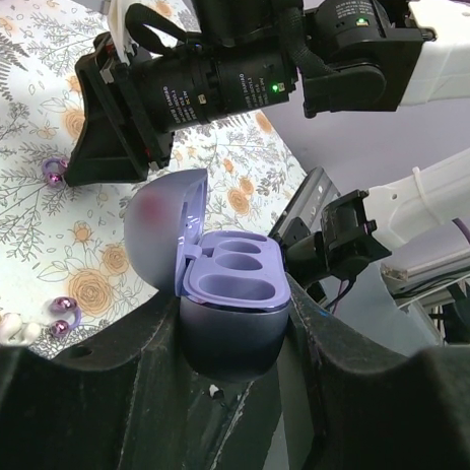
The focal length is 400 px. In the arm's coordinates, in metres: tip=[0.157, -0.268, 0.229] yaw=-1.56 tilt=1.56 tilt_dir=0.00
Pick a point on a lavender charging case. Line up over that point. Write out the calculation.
Lavender charging case: pixel (227, 277)
Where the gripper would land: (15, 392)
Offset right in the image ≈ -0.031 m, after correcting for the viewing angle (in raw pixels, the point is right of the landing spot)
Offset up in the image ≈ -0.027 m, after correcting for the viewing angle (in raw pixels, the point is above the landing spot)
Image right, in the arm's axes = (cos(yaw), sin(yaw)) = (cos(-1.56), sin(-1.56)) = (0.011, -1.000)
Image up, in the arm's axes = (-sin(yaw), cos(yaw)) = (1.000, 0.011)
Move = offset right × image right + offset up × image up = -0.031 × (0.011, -1.000) + (-0.027) × (1.000, 0.011) = (-0.027, 0.031) m
Goal = tip + move = (0.157, -0.268) + (-0.027, 0.031) = (0.130, -0.237) m
Length of the move = √((-0.027)² + 0.031²) = 0.041 m
Lined up before the move (within 0.02 m)? 0.041 ≥ 0.02, so no
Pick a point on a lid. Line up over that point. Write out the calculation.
Lid: pixel (171, 230)
Where the gripper would land: (15, 392)
Offset right in the image ≈ -0.047 m, after correcting for the viewing angle (in raw pixels, the point is right of the landing spot)
Offset up in the image ≈ -0.017 m, after correcting for the viewing angle (in raw pixels, the point is above the landing spot)
Image right, in the arm's axes = (cos(yaw), sin(yaw)) = (cos(-1.56), sin(-1.56)) = (0.011, -1.000)
Image up, in the arm's axes = (-sin(yaw), cos(yaw)) = (1.000, 0.011)
Move = offset right × image right + offset up × image up = -0.047 × (0.011, -1.000) + (-0.017) × (1.000, 0.011) = (-0.018, 0.047) m
Goal = tip + move = (0.157, -0.268) + (-0.018, 0.047) = (0.139, -0.221) m
Length of the move = √((-0.018)² + 0.047²) = 0.050 m
Lined up before the move (within 0.02 m)? 0.050 ≥ 0.02, so no
